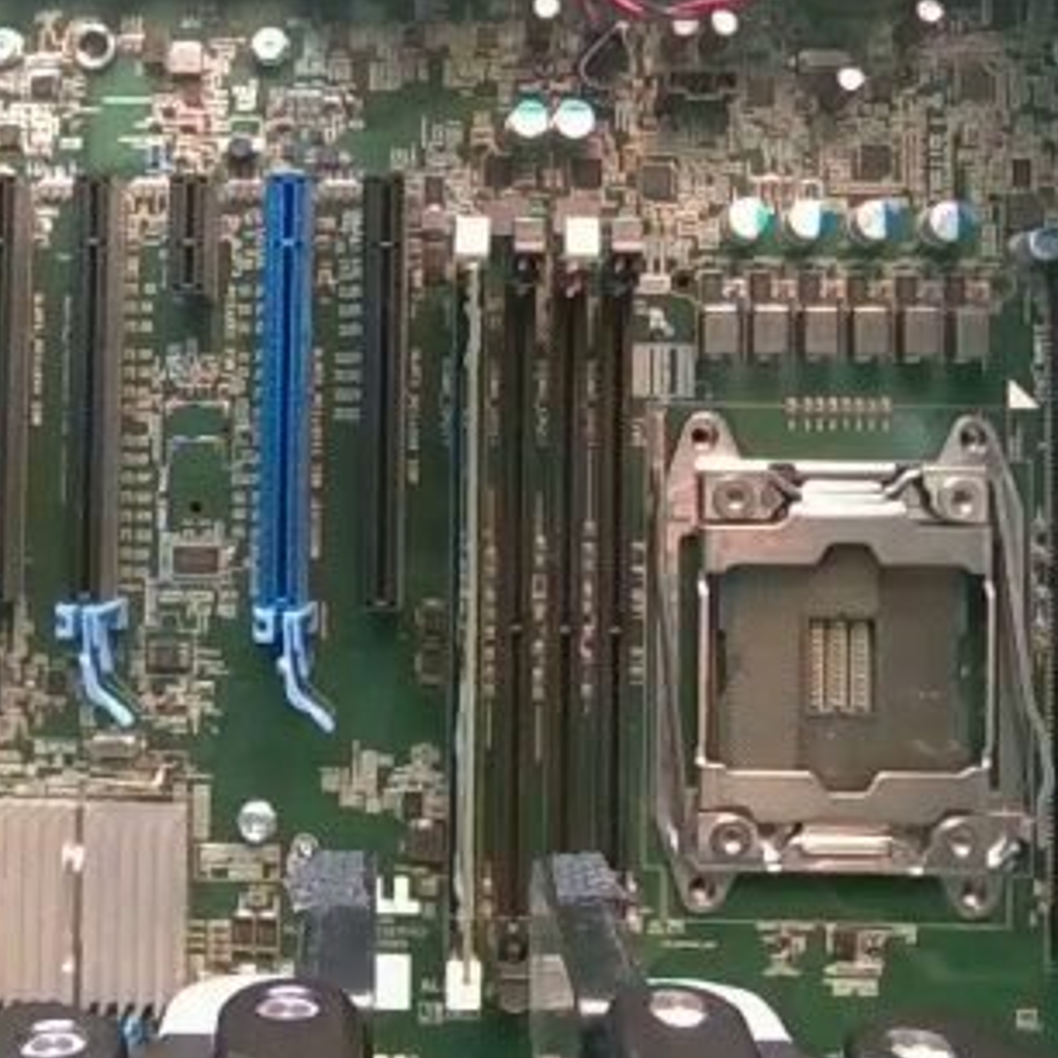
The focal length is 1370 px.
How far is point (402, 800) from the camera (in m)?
0.285
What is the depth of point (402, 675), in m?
0.287
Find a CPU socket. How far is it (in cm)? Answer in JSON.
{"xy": [834, 630], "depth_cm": 28.2}
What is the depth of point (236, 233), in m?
0.293
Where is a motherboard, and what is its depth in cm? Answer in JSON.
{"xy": [475, 430], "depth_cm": 28.4}
